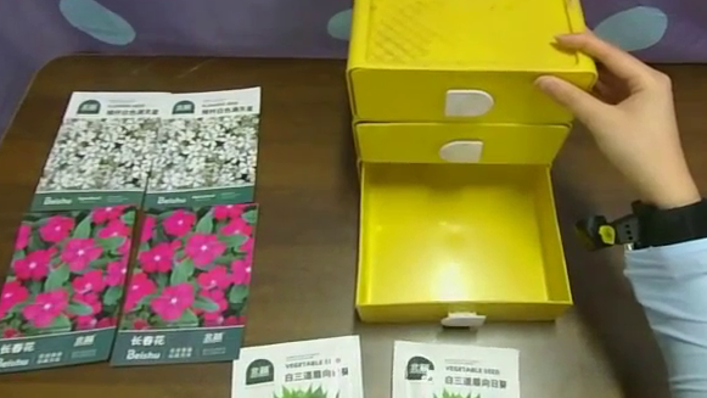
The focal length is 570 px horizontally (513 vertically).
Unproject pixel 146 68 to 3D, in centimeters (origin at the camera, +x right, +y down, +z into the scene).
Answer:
(-25.8, -18.3, 73.7)

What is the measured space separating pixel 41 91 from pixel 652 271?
69.7 centimetres

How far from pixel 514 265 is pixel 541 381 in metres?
0.117

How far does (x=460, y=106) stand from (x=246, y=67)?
36.7 centimetres

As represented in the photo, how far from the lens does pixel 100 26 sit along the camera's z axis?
0.691 metres

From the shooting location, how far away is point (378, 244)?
58.4 cm

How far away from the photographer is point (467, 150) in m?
0.499

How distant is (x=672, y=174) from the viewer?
38.0 cm

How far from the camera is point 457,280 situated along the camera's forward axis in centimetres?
55.5

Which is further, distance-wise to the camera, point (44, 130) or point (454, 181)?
point (44, 130)

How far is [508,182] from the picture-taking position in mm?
590

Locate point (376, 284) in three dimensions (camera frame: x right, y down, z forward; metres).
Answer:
(0.023, 0.091, 0.559)

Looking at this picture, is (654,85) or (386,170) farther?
(386,170)

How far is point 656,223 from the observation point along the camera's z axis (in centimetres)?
37.3

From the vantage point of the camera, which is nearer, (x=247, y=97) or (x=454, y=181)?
(x=454, y=181)

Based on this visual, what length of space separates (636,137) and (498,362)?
255mm

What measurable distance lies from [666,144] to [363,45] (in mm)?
236

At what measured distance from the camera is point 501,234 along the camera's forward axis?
1.874ft

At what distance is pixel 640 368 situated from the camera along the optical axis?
19.90 inches

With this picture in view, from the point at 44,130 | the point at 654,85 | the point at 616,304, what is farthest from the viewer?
the point at 44,130

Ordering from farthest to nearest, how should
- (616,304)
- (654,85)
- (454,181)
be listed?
(454,181) > (616,304) > (654,85)

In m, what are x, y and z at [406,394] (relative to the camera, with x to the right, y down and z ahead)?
(0.046, 0.184, 0.501)

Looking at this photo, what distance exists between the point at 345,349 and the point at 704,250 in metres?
0.310
